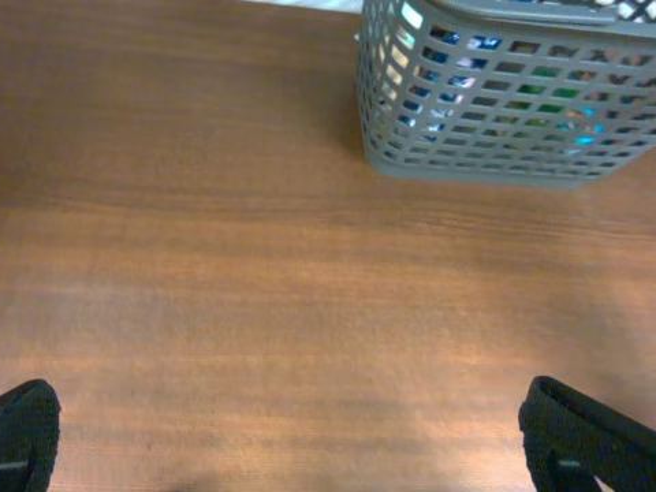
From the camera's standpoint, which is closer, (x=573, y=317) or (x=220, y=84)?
(x=573, y=317)

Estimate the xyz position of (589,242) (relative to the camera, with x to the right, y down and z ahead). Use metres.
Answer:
(0.351, -0.004, 0.610)

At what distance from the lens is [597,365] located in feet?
1.731

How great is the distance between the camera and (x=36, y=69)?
1.914 ft

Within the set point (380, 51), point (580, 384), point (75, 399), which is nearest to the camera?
point (75, 399)

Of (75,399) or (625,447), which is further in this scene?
(75,399)

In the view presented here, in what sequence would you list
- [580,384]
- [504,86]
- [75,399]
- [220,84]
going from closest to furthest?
[75,399] → [504,86] → [580,384] → [220,84]

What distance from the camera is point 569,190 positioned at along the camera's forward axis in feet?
2.122

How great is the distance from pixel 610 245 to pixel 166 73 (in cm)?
66.0

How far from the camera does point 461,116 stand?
48.0 centimetres

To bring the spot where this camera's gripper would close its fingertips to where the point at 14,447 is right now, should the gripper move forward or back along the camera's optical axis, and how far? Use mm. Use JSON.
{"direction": "back", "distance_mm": 25}

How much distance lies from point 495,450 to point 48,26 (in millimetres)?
802

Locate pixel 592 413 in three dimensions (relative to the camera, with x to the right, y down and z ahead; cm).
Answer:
(4.7, 3.0, 8.0)

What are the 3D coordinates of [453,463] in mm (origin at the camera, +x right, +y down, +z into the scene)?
(125, 219, 448)

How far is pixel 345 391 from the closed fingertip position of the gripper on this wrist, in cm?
38.6

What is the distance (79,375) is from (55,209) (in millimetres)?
198

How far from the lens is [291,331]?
18.92 inches

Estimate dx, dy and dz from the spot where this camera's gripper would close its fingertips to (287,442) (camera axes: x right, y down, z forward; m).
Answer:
(-0.034, 0.157, 0.334)

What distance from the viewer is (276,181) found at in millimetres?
567

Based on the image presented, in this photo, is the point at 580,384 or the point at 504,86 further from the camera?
the point at 580,384

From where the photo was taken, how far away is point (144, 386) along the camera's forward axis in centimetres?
42.8

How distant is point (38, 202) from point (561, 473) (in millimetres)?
566

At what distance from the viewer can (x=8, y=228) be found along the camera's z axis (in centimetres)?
47.5

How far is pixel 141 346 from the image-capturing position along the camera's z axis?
0.445 m

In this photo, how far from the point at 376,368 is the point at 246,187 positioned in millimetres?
267

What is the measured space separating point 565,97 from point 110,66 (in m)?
0.576

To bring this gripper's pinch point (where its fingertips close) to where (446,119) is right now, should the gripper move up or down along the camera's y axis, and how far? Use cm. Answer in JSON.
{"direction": "up", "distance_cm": 16.9}
